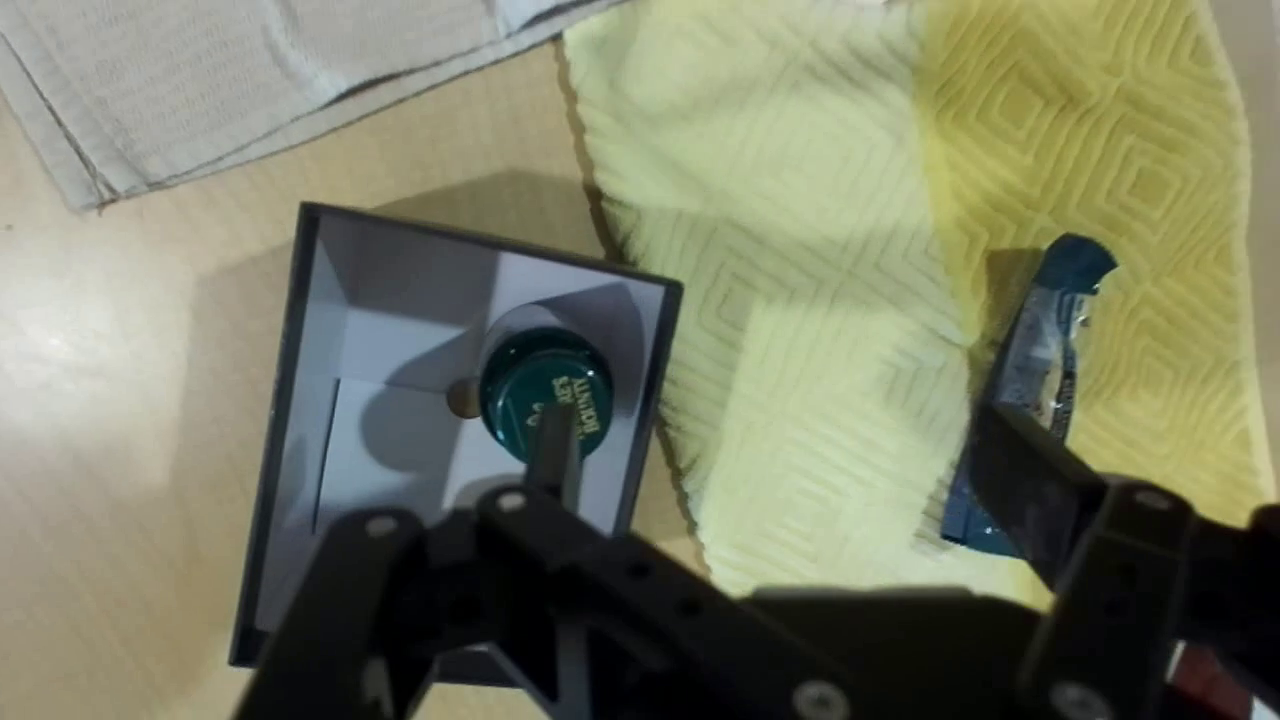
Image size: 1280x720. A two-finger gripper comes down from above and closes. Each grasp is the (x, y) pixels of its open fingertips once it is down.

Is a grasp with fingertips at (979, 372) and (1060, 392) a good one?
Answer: Yes

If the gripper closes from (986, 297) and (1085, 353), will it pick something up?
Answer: Yes

